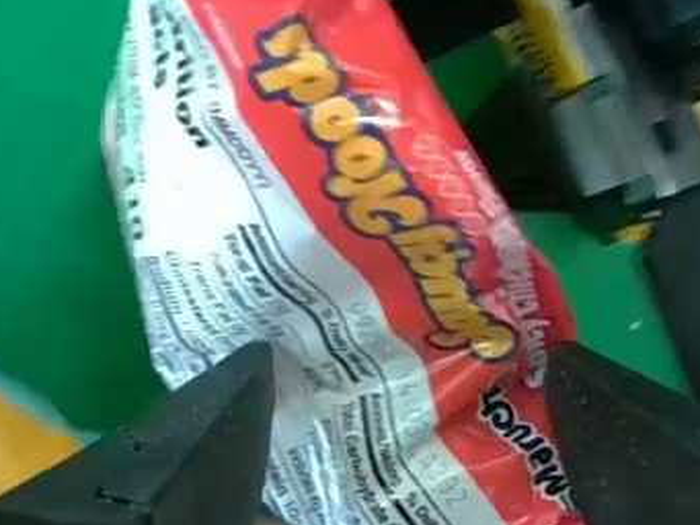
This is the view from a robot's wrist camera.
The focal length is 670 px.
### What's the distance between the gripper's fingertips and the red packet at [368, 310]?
0.5 inches

